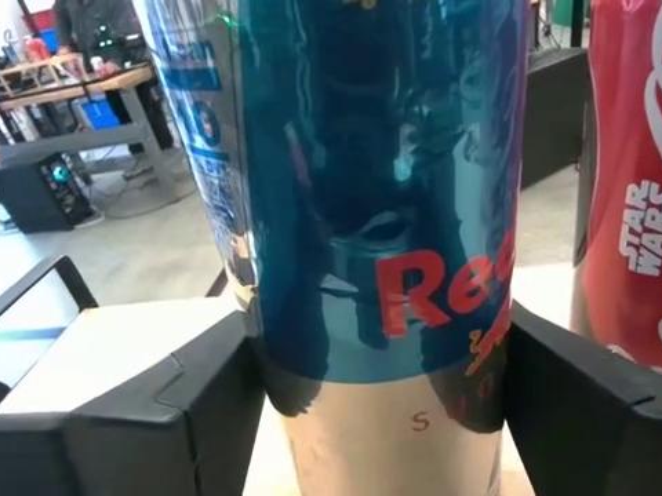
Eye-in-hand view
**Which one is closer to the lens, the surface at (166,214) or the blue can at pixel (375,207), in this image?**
The blue can at pixel (375,207).

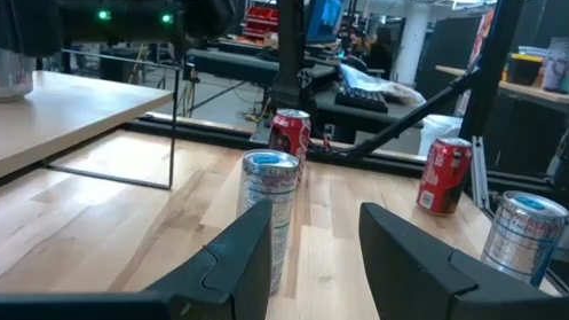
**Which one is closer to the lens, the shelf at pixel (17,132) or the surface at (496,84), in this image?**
The shelf at pixel (17,132).

